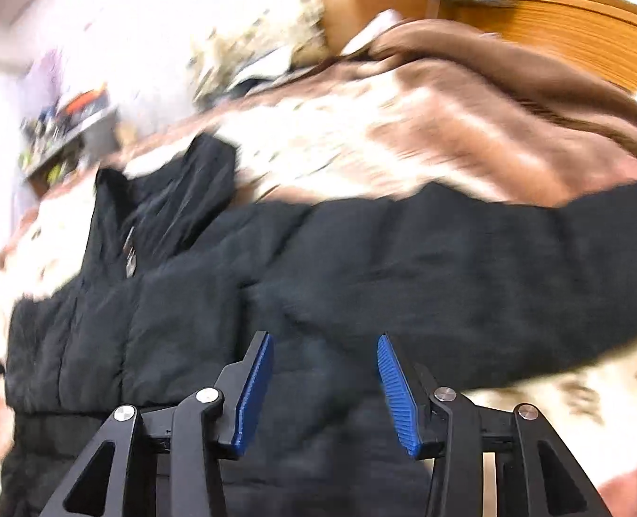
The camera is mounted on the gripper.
Do you think the surface at [190, 96] or the surface at [385, 99] is closer to the camera? The surface at [385, 99]
Checking: how far is the blanket seen at [444, 107] from my camera right now? (in mm) 367 millimeters
Can you see whether the surface at [215, 409] or the jacket seen at [326, 280] is farther from the camera? The jacket seen at [326, 280]
depth of the surface at [508, 339]
(in mm) 166 millimeters
